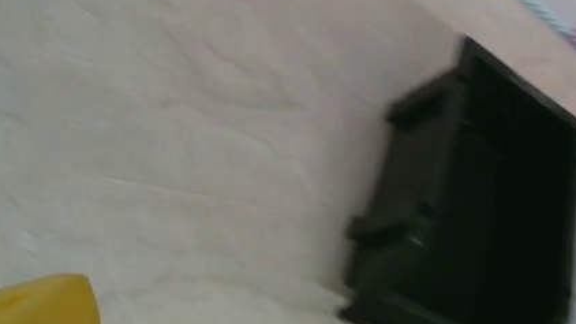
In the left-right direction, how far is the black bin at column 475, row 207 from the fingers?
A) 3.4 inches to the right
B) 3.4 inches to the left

A

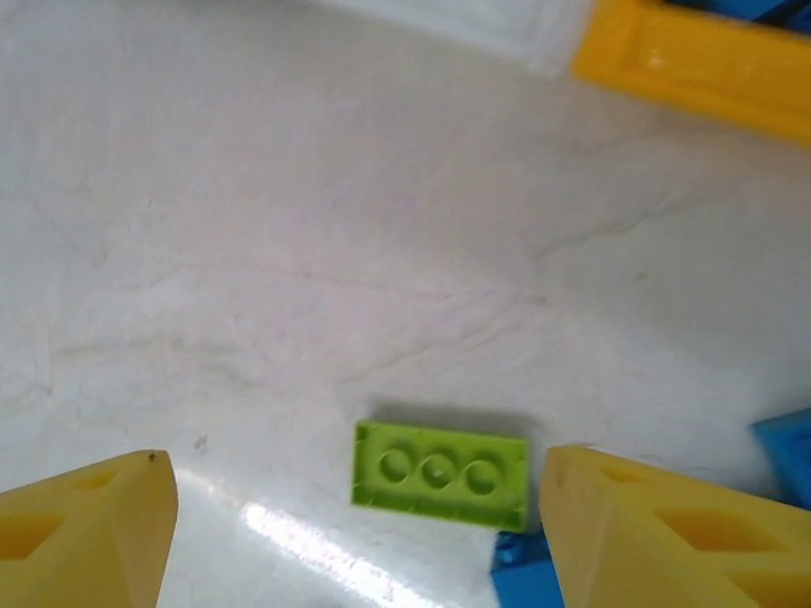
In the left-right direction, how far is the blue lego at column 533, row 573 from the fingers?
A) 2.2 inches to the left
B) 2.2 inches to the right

B

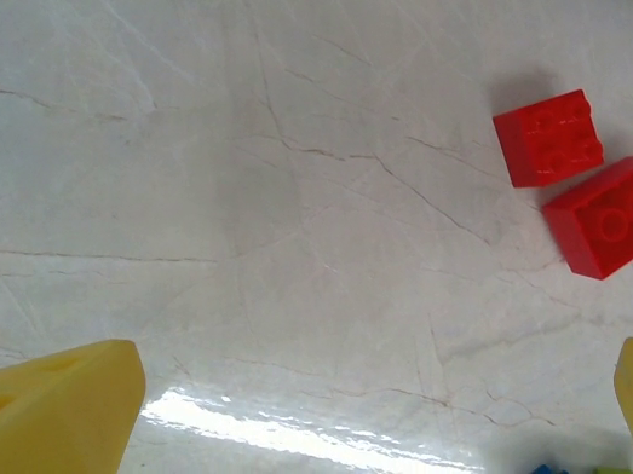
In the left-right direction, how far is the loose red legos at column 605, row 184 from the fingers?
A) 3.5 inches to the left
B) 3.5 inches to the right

B

